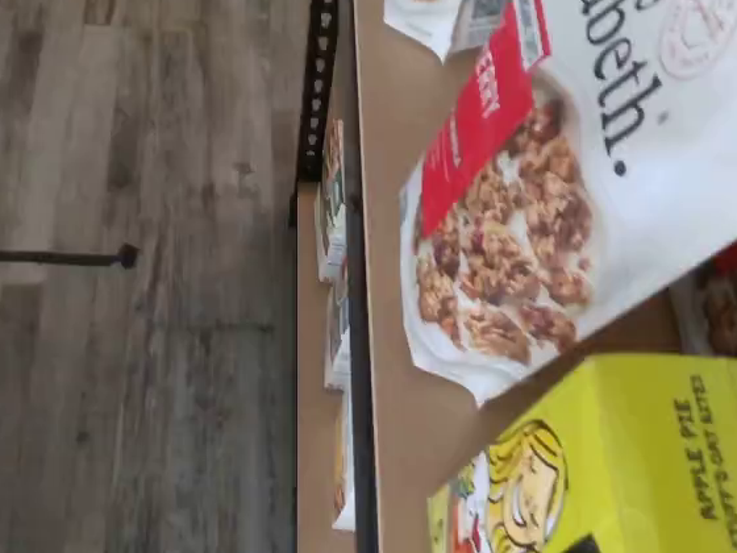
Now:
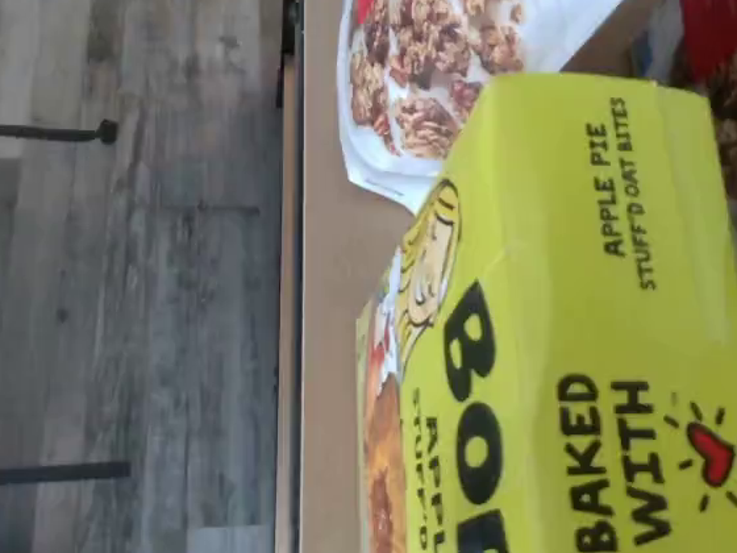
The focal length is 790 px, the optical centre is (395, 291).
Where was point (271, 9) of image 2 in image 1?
[283, 136]
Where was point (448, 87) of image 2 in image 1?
[517, 307]
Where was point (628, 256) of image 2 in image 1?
[720, 519]
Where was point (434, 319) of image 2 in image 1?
[541, 548]
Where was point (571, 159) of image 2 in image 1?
[665, 434]
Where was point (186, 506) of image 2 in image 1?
out of view
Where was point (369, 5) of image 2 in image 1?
[436, 225]
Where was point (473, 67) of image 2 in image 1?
[541, 296]
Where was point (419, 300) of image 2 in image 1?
[518, 521]
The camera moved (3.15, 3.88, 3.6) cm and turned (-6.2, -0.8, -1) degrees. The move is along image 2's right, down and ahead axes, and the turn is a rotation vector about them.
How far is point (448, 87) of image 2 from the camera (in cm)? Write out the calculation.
Same point in image 1: (517, 307)
Lens distortion: small
Corrected for the turn = (517, 307) rotated by (6.2, 0.8, 1) degrees = (529, 224)
Parallax in y = 224 − 87 = 137 px
Pixels from centre = 224 − 291 = -67 px
Depth = (focal length × move down − pixels from centre × move ahead) / parallax = (790 × 3.88 − (-67) × 3.6) / 137 = (3065.2 − (-241.2)) / 137 = 3306.4 / 137 = 24.1 cm
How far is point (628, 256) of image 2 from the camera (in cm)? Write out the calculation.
Same point in image 1: (720, 519)
Lens distortion: small
Corrected for the turn = (720, 519) rotated by (6.2, 0.8, 1) degrees = (721, 435)
Parallax in y = 435 − 256 = 179 px
Pixels from centre = 435 − 291 = 144 px
Depth = (focal length × move down − pixels from centre × move ahead) / parallax = (790 × 3.88 − 144 × 3.6) / 179 = (3065.2 − 518.4) / 179 = 2546.8 / 179 = 14.2 cm
